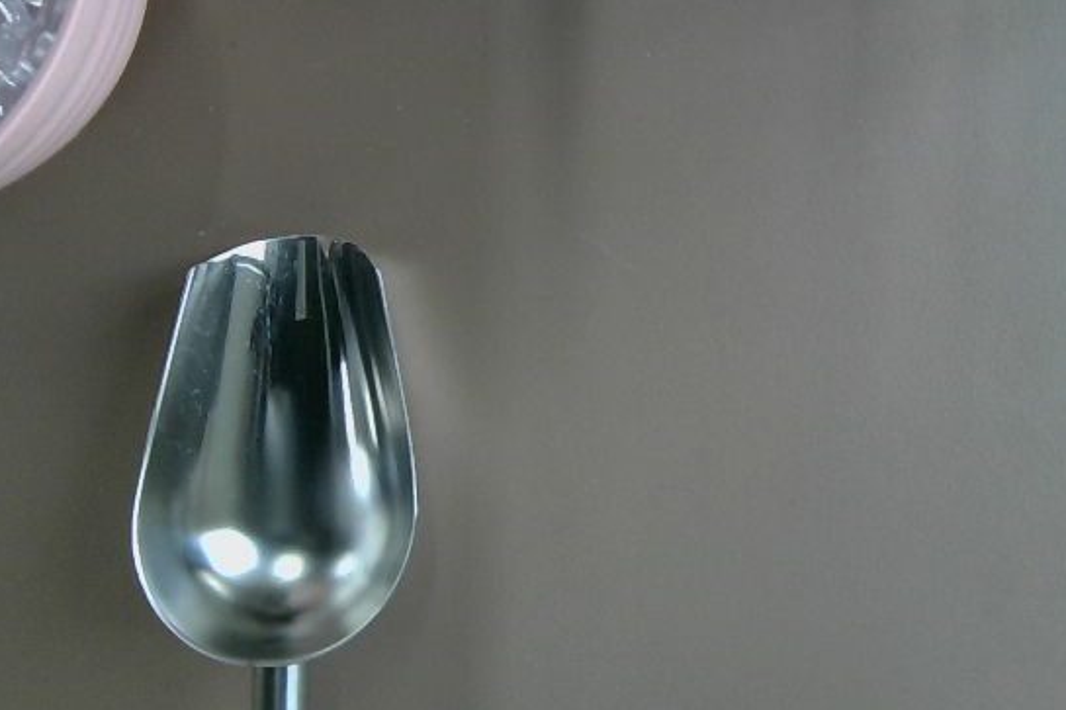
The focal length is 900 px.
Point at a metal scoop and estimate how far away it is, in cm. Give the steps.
Location: (274, 505)
Edge pixels: (242, 664), (331, 241)
Size in pixels = √((331 - 242)² + (664 - 241)²) = 432 px
True size ≈ 14.9 cm
Distance = focal length × true size / size in pixels = 900 × 14.9 / 432 = 31.0 cm
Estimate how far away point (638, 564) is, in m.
0.350
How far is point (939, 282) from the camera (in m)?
0.348
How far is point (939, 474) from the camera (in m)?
0.350
